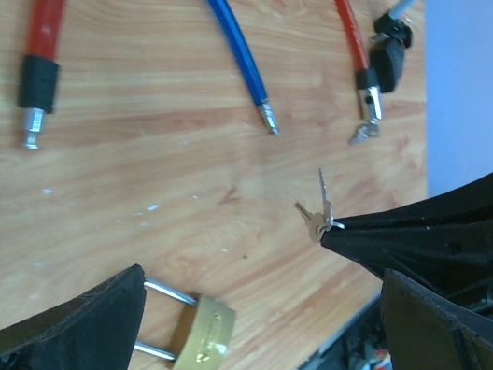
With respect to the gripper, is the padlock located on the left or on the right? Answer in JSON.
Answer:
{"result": "left"}
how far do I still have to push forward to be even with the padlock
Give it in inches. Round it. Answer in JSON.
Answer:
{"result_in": 2}
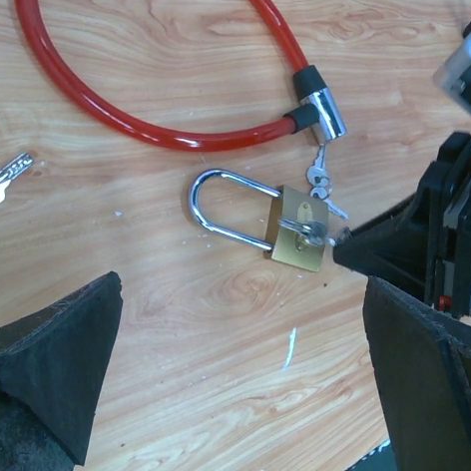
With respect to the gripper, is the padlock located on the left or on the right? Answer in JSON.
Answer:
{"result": "right"}
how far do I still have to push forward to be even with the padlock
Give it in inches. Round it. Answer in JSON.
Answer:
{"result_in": 6}
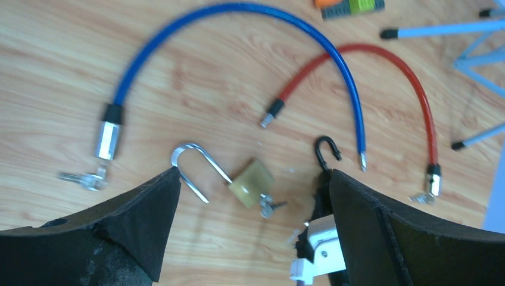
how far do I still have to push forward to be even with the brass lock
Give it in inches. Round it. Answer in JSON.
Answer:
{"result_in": 4}
